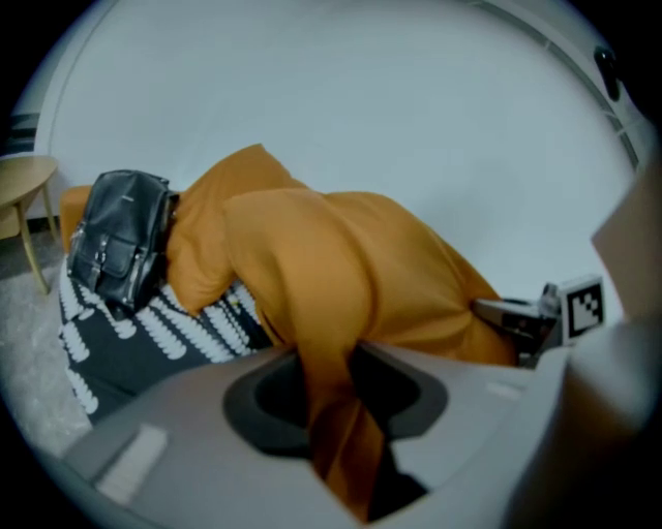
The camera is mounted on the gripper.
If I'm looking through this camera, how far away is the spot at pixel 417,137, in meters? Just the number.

0.370

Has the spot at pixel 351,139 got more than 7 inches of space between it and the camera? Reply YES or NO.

YES

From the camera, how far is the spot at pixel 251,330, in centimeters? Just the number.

41.7

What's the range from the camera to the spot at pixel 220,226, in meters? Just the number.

0.342

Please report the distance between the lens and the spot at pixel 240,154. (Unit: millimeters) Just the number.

415

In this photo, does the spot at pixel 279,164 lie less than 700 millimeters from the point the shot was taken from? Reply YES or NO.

YES

